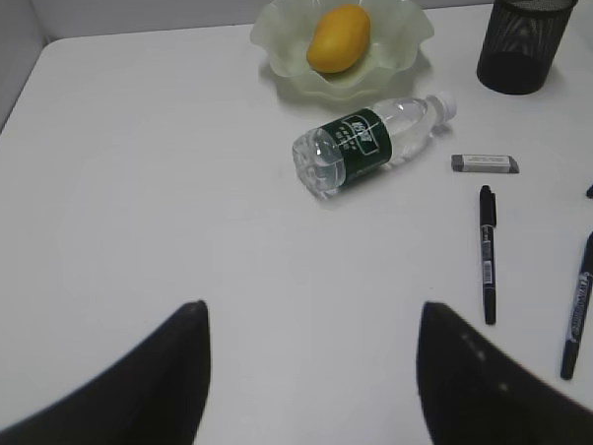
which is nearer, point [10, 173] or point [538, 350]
Point [538, 350].
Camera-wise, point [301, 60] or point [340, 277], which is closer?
Point [340, 277].
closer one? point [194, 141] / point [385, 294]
Point [385, 294].
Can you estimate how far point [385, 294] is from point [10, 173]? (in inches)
15.6 inches.
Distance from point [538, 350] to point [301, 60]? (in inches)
16.5 inches.
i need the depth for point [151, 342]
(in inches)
3.8 inches.
